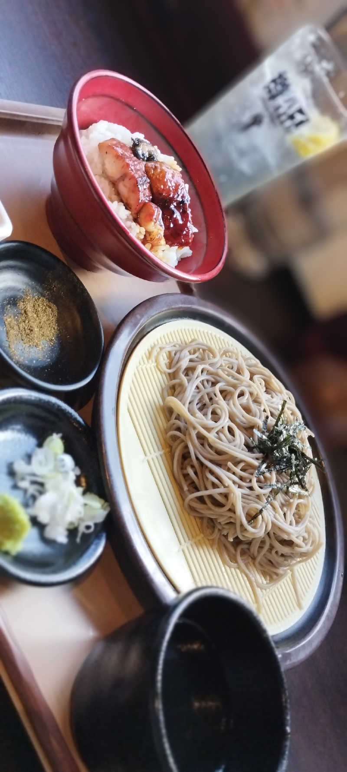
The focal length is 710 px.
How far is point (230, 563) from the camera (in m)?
0.401
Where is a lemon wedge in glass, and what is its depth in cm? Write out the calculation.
Location: (315, 136)
Opposite edges: (295, 150), (337, 123)
Apparent size = √((337 − 295)² + (150 − 123)²) = 50 px
Real size ≈ 3.8 cm
Distance from the camera = focal length × real size ÷ apparent size = 710 × 3.8 ÷ 50 = 54.0 cm
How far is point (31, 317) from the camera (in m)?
0.365
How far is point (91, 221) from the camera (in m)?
0.372
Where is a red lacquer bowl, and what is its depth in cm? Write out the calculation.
Location: (95, 211)
Opposite edges: (78, 81), (178, 280)
Apparent size = √((178 − 78)² + (280 − 81)²) = 223 px
Real size ≈ 12.4 cm
Distance from the camera = focal length × real size ÷ apparent size = 710 × 12.4 ÷ 223 = 39.5 cm
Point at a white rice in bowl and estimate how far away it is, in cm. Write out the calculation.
Location: (110, 190)
Opposite edges: (92, 123), (173, 267)
Apparent size = √((173 − 92)² + (267 − 123)²) = 165 px
Real size ≈ 9.3 cm
Distance from the camera = focal length × real size ÷ apparent size = 710 × 9.3 ÷ 165 = 40.0 cm
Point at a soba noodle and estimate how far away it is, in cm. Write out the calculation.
Location: (229, 459)
Opposite edges: (192, 341), (277, 580)
Apparent size = √((277 − 192)² + (580 − 341)²) = 254 px
Real size ≈ 14.8 cm
Distance from the camera = focal length × real size ÷ apparent size = 710 × 14.8 ÷ 254 = 41.4 cm
